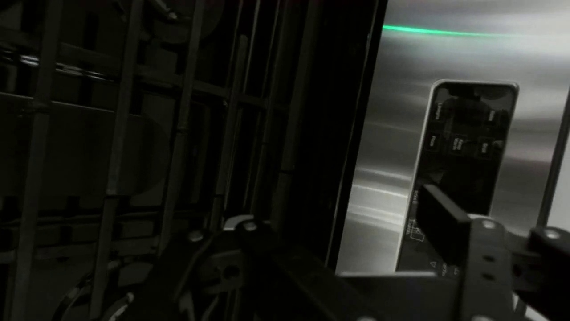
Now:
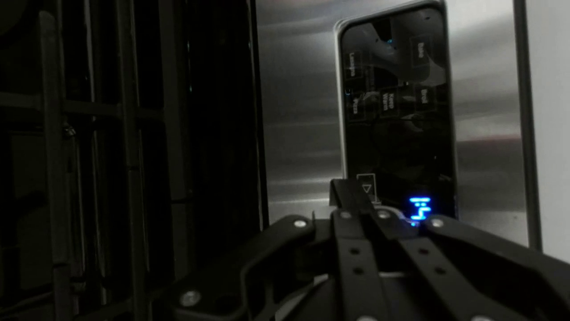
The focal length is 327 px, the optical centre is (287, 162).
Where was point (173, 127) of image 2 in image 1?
[293, 119]
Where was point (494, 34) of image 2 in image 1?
[546, 120]
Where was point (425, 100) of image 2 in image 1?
[484, 151]
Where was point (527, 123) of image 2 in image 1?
[551, 185]
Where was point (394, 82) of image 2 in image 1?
[465, 132]
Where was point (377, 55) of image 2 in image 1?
[458, 110]
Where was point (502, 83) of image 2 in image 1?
[541, 154]
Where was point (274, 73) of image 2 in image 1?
[379, 101]
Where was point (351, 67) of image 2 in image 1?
[437, 113]
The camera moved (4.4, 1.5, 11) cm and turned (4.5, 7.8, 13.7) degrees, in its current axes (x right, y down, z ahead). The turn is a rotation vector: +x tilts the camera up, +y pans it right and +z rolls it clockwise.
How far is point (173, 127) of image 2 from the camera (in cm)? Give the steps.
Match in image 1: (293, 119)
Lens distortion: small
Without the rotation = (293, 119) rotated by (-4.5, -7.8, -13.7) degrees = (241, 150)
Shift in x = 241 - 173 = 68 px
Pixels from centre = 241 - 287 = -46 px
Depth = (focal length * move right - pixels from centre * move ahead) / shift = (327 * 4.4 - (-46) * 11) / 68 = (1438.8 - (-506)) / 68 = 1944.8 / 68 = 28.6 cm
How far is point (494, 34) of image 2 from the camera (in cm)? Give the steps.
Match in image 1: (546, 120)
Lens distortion: small
Without the rotation = (546, 120) rotated by (-4.5, -7.8, -13.7) degrees = (466, 99)
Shift in y = 99 - 34 = 65 px
Pixels from centre = 99 - 162 = -63 px
Depth = (focal length * move down - pixels from centre * move ahead) / shift = (327 * 1.5 - (-63) * 11) / 65 = (490.5 - (-693)) / 65 = 1183.5 / 65 = 18.2 cm
